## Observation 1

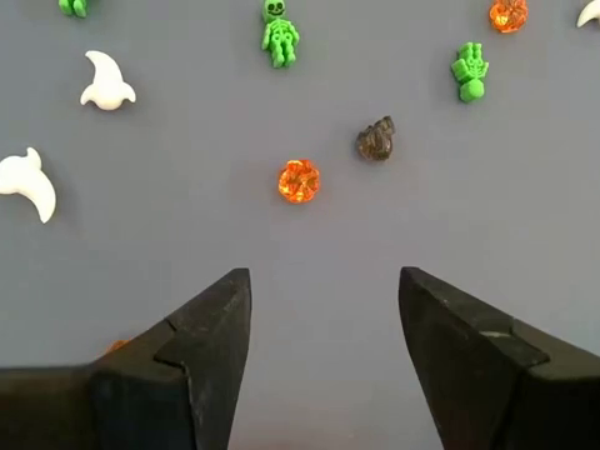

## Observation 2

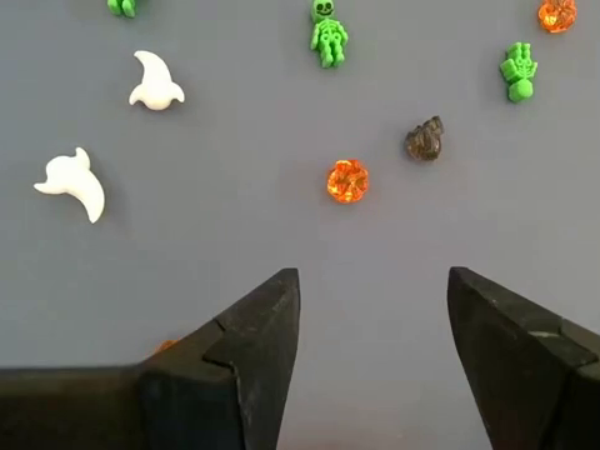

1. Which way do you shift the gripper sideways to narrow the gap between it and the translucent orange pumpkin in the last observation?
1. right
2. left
1
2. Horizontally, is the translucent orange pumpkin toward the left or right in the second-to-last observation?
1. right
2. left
1
